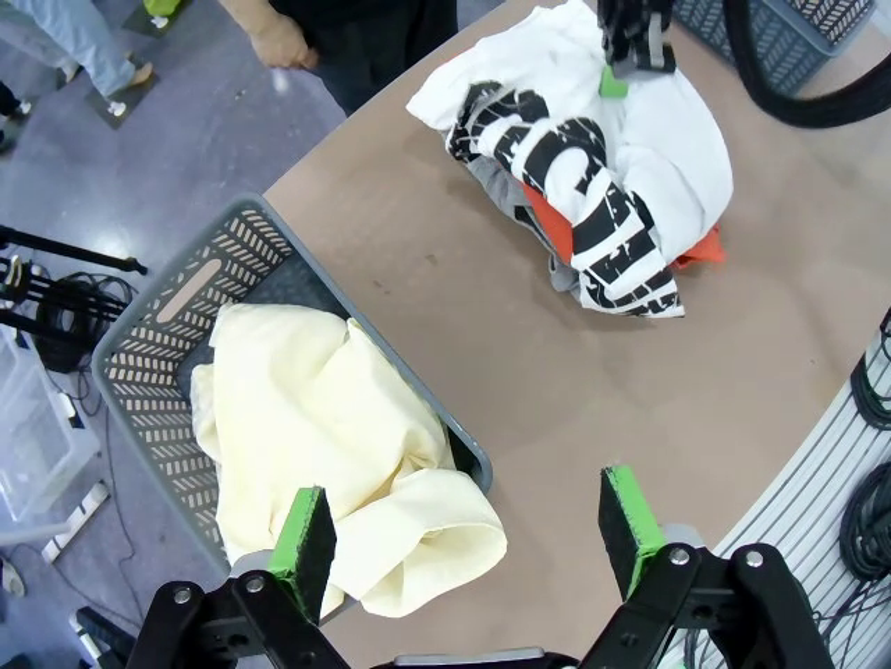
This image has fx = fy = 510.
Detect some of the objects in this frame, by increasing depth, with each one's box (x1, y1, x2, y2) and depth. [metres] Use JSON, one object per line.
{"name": "cream fabric cloth", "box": [191, 304, 507, 617], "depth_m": 0.381}
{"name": "orange cloth", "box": [522, 184, 727, 269], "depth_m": 0.413}
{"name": "gray plastic basket", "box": [92, 195, 493, 573], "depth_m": 0.433}
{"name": "clear plastic bin", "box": [0, 326, 40, 399], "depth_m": 1.358}
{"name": "white power strip", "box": [42, 481, 110, 564], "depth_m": 1.376}
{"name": "clear plastic bin", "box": [0, 330, 99, 531], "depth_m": 1.434}

